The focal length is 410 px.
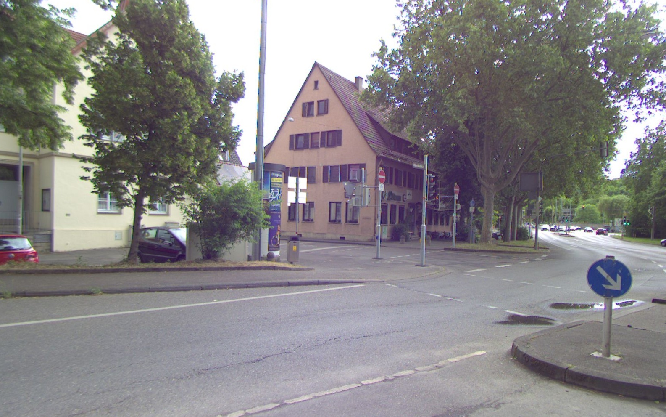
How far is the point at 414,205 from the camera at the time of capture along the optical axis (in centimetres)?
3906

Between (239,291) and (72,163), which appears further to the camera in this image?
(72,163)

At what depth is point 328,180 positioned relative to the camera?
113 feet

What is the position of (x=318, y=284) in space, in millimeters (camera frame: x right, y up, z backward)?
(-335, -1693, -9510)

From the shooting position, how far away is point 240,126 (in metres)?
11.6

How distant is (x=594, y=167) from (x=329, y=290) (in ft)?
135

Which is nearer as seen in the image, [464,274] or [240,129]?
[240,129]

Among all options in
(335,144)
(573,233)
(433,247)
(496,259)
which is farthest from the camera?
(573,233)

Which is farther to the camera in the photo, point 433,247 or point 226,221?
point 433,247

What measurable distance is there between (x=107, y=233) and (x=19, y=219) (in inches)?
181

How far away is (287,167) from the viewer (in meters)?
36.9

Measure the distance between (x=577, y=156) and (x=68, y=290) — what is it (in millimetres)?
37482

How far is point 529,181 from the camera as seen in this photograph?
2921 centimetres

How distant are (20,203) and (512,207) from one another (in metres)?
42.5

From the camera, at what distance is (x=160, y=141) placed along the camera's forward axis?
966 centimetres

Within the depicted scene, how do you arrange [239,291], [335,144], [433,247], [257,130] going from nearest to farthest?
[239,291], [257,130], [433,247], [335,144]

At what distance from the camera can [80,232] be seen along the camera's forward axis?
21.0m

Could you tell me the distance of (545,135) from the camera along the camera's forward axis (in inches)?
1313

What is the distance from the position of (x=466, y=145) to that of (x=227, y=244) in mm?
26178

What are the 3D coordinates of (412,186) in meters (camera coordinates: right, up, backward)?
(7.39, 1.98, -38.51)

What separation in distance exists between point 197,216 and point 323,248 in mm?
11372

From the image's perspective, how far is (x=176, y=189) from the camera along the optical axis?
36.8ft

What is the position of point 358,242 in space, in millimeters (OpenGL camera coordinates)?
(1677, -2212, -27658)
